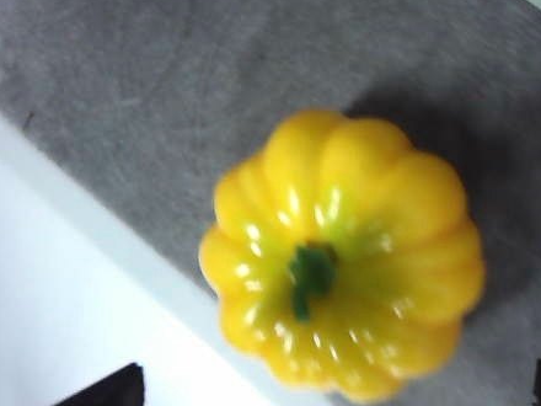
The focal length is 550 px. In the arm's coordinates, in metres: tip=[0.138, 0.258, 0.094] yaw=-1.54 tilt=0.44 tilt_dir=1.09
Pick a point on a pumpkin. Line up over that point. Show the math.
Pumpkin: pixel (346, 257)
Where the gripper would land: (368, 355)
Error right in the picture ≈ -0.007 m
Error up in the picture ≈ 0.024 m
Picture right, in the arm's axes = (cos(yaw), sin(yaw)) = (cos(-1.54), sin(-1.54)) = (0.031, -1.000)
Picture up, in the arm's axes = (-sin(yaw), cos(yaw)) = (1.000, 0.031)
Move = error right * picture right + error up * picture up = -0.007 * (0.031, -1.000) + 0.024 * (1.000, 0.031) = (0.024, 0.008) m
New position = tip + move = (0.138, 0.258) + (0.024, 0.008) = (0.162, 0.266) m
Distance to move = sqrt(0.024^2 + 0.008^2) = 0.025 m
Already lined up (within 0.02 m)? 0.025 >= 0.02, so no
